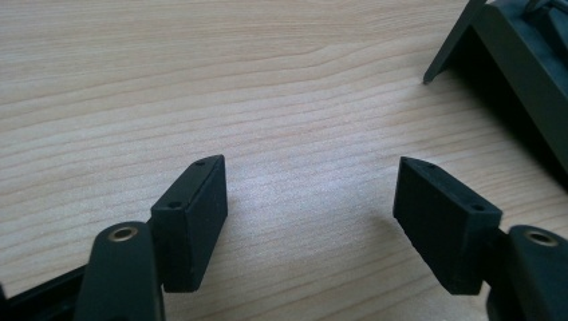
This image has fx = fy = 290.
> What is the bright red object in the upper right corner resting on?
The object there is dark, not red; it's on the wood-grain surface.
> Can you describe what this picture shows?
Two dark gripper fingers are held open above a pale wood-grain surface, with part of a dark angular object at the upper right.
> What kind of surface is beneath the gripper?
A light wood-grain surface
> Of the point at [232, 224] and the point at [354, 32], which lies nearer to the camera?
The point at [232, 224], I think.
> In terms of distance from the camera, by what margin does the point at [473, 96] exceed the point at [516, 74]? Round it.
The point at [473, 96] sits 0.03 m further back.
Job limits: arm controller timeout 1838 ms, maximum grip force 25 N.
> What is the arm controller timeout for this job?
1838 ms
